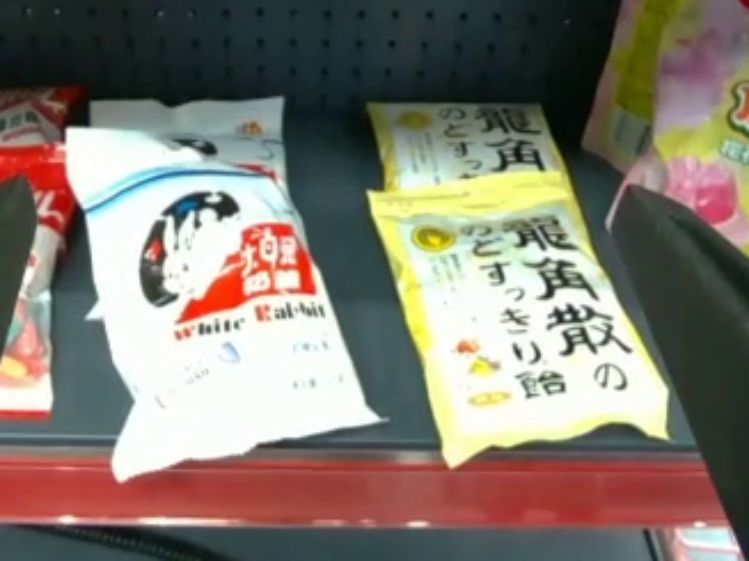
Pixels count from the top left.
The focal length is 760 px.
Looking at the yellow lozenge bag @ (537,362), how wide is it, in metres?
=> Best guess: 0.106 metres.
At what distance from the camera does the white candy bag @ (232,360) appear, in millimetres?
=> Around 329 millimetres.
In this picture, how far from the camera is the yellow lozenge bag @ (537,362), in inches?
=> It's roughly 13.8 inches from the lens.
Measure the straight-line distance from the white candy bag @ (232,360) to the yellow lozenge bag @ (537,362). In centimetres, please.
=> Somewhere around 14.2 centimetres.
